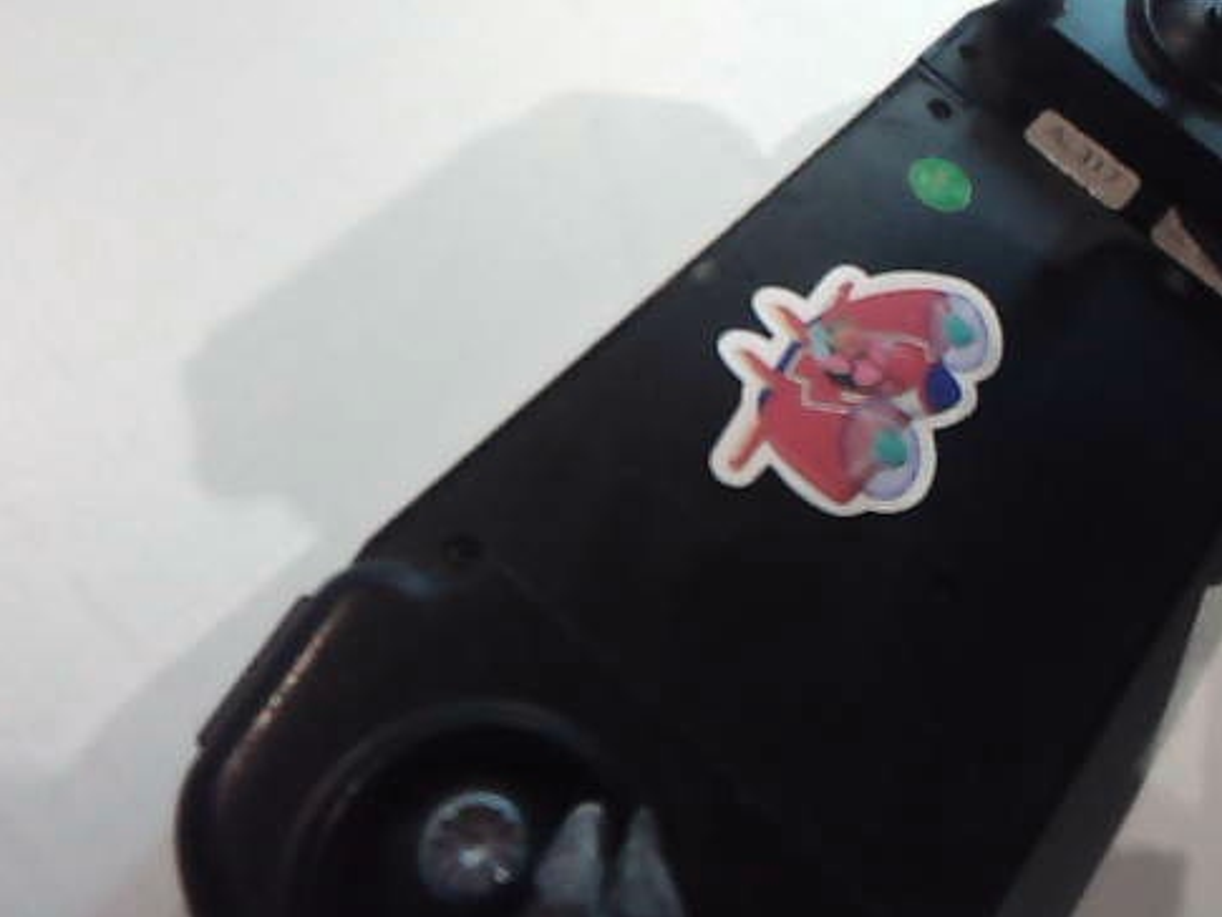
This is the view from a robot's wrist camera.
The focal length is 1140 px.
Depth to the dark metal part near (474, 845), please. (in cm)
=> 11 centimeters.
